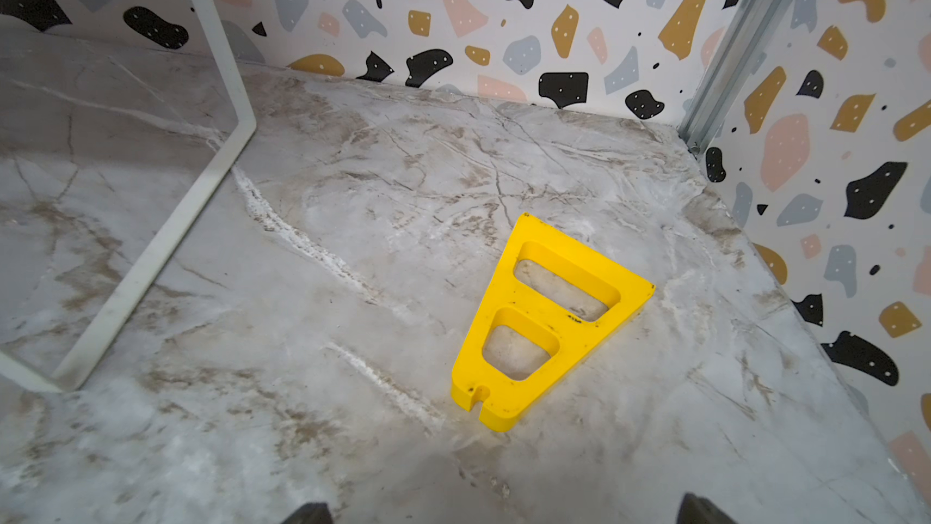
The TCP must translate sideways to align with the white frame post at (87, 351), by 18.1 cm to the left.
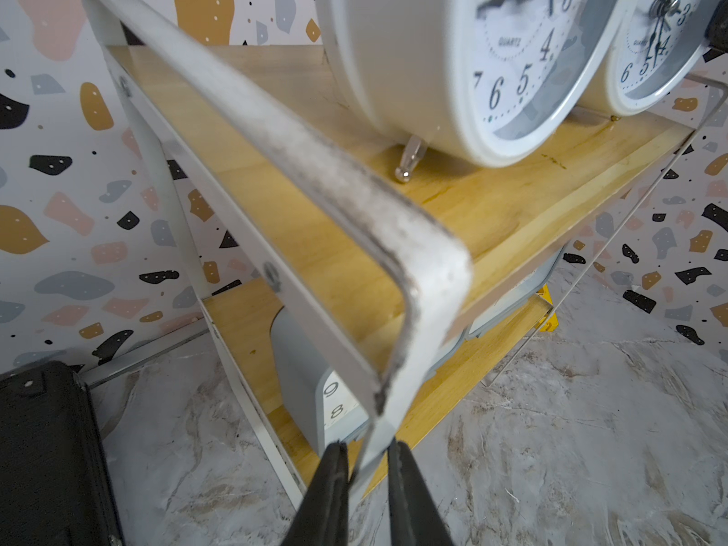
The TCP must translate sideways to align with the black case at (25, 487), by 27.7 cm to the left.
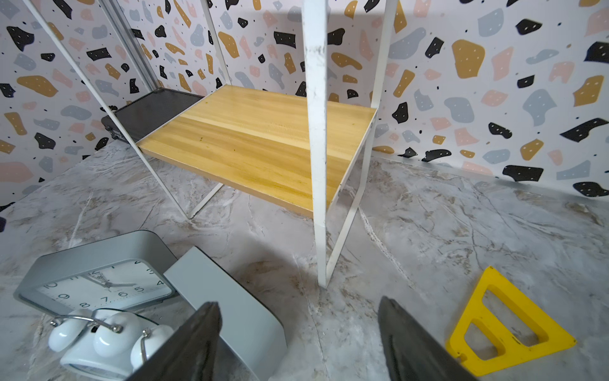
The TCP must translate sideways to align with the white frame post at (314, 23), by 0.5 cm to the right.
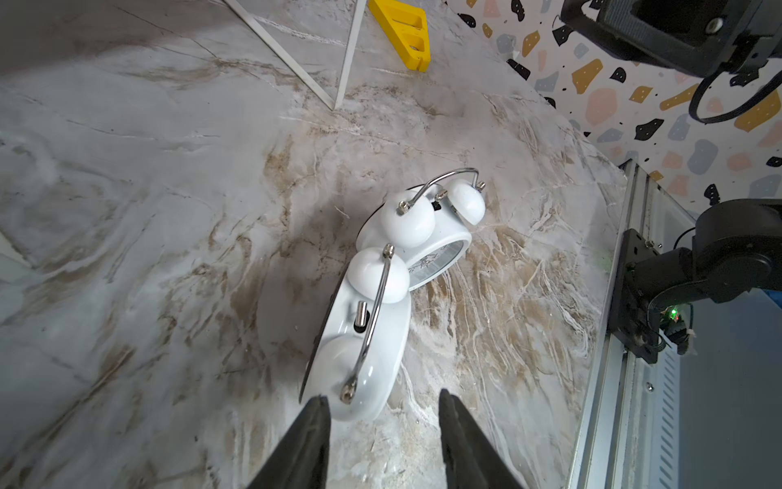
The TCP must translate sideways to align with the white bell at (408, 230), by 1.4 cm to the right.
